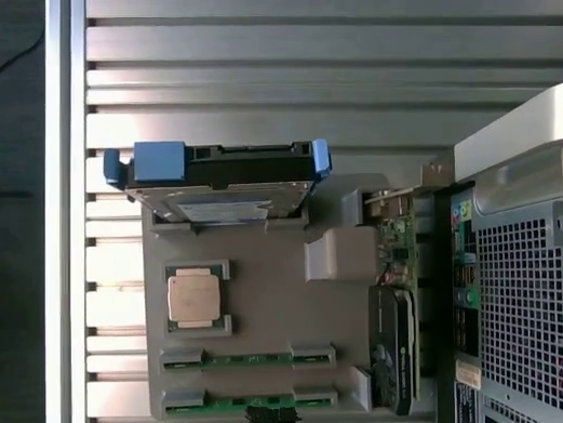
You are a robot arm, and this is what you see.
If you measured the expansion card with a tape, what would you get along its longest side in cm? 15 cm
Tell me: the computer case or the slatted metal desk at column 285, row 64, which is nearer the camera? the computer case
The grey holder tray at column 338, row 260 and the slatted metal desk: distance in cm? 24 cm
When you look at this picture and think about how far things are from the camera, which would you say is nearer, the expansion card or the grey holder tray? the grey holder tray
